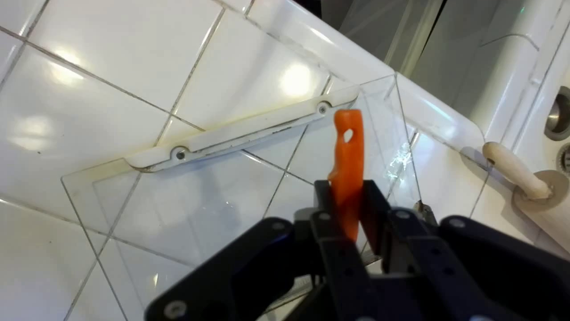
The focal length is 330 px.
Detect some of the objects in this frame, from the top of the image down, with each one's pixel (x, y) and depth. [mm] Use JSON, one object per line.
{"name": "wooden rolling pin", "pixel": [543, 196], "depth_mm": 352}
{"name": "clear glass panel", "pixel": [182, 215], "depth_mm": 279}

